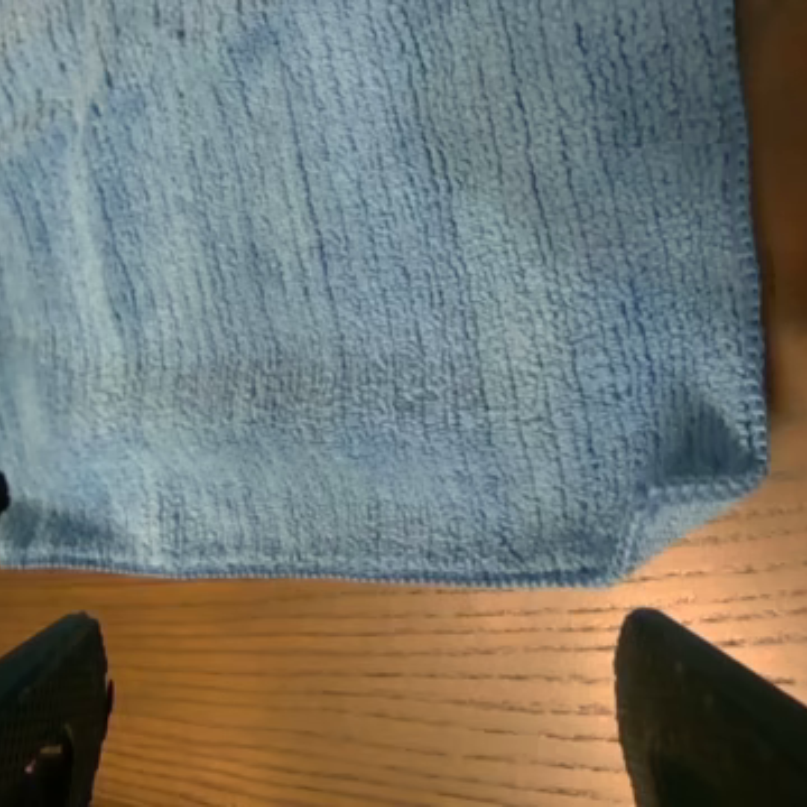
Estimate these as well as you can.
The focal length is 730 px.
(1) What's the remaining forward stroke to the cloth at (317, 258)?
Solution: Around 11.9 centimetres.
(2) Where is the cloth at (317, 258) left-right relative to the gripper fingers, and how far?
Solution: 1.0 centimetres left.
